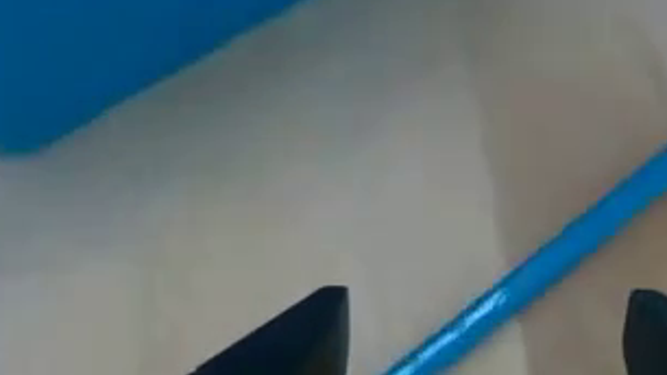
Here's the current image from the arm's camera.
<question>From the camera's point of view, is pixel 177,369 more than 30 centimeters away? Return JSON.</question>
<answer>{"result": false}</answer>
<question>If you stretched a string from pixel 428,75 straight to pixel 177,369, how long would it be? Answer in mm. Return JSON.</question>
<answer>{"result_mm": 98}</answer>
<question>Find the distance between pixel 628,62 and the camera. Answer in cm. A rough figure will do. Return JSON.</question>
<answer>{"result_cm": 17}</answer>
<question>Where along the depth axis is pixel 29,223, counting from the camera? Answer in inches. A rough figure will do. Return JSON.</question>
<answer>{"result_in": 8}</answer>
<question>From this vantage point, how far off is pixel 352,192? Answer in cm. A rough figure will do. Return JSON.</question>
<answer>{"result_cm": 18}</answer>
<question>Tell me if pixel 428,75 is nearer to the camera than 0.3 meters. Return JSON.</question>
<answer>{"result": true}</answer>
